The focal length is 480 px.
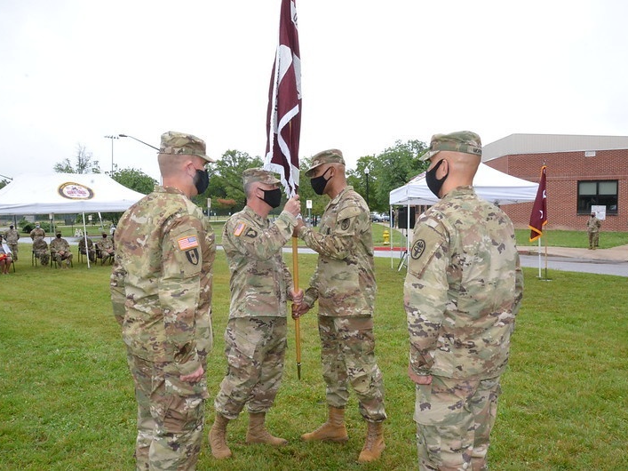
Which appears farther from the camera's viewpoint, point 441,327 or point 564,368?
point 564,368

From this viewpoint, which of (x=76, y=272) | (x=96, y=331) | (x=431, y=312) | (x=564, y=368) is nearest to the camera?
(x=431, y=312)

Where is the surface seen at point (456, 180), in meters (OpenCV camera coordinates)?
(0.82, -0.31, 2.75)

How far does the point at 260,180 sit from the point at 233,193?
69.9 metres

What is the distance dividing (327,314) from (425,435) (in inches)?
58.7

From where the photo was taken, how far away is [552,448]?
152 inches

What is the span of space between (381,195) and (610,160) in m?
23.2

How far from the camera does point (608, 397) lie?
4811mm

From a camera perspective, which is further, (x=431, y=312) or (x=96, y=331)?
(x=96, y=331)

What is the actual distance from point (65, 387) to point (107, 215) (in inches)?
2309

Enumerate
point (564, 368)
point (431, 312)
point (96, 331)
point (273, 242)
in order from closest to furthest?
point (431, 312) → point (273, 242) → point (564, 368) → point (96, 331)

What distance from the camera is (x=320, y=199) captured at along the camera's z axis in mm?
57596

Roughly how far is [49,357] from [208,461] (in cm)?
362

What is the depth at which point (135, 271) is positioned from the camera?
9.06 ft

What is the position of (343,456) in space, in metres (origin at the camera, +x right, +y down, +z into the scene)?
(0.24, 1.76, 3.85)

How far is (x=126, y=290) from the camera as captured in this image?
2841 millimetres

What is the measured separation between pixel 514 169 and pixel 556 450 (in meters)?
32.3

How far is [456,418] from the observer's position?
2.48 m

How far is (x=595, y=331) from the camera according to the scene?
7.34m

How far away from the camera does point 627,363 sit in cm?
577

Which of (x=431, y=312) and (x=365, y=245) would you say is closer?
(x=431, y=312)

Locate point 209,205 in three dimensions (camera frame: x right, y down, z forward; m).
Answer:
(-7.33, -2.08, 34.01)

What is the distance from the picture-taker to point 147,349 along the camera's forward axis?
2.77m
